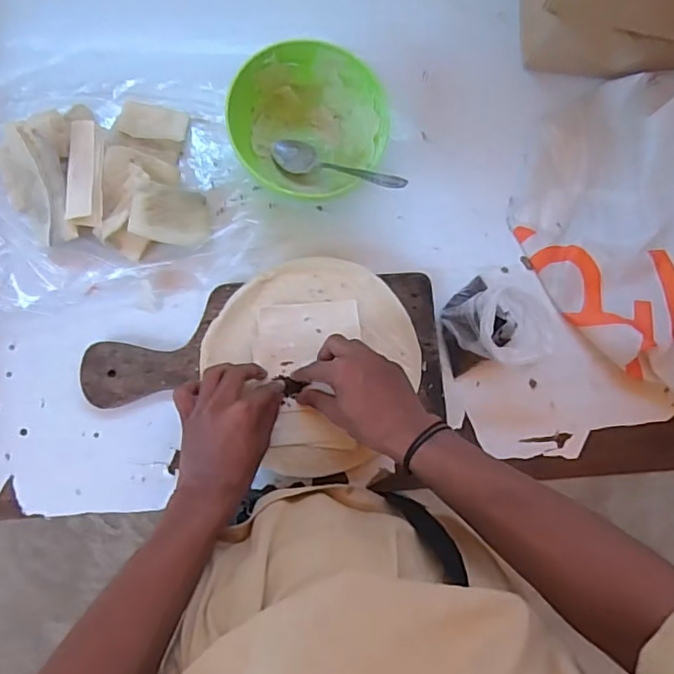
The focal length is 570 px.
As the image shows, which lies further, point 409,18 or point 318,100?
point 409,18

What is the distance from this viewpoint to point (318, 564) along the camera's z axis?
1.240ft

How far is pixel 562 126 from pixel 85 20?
528mm

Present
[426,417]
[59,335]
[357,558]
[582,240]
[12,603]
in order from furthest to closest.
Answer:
[12,603]
[582,240]
[59,335]
[426,417]
[357,558]

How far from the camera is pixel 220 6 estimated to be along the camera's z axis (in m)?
0.65

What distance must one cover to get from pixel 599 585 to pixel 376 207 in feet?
1.34

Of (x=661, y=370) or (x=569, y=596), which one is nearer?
(x=569, y=596)

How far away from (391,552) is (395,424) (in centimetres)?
11.3

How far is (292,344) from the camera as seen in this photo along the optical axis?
0.56 m

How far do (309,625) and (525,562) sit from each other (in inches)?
6.23

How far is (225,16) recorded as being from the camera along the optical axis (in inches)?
25.46

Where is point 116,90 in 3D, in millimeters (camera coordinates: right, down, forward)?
(-221, -247, 575)

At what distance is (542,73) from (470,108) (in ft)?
0.29

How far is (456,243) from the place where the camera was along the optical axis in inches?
24.21

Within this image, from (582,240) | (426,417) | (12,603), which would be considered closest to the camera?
(426,417)

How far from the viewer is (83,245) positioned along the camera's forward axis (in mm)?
555

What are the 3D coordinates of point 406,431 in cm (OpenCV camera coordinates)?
(5.7, 7.8, 47.4)

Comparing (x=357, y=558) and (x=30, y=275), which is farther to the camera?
(x=30, y=275)

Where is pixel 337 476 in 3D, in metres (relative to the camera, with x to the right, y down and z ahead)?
(0.000, 0.140, 0.573)

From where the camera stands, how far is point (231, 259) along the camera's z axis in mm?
577

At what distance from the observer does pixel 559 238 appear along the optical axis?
2.045 ft

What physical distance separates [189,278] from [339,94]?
242 millimetres

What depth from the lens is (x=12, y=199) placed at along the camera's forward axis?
556mm
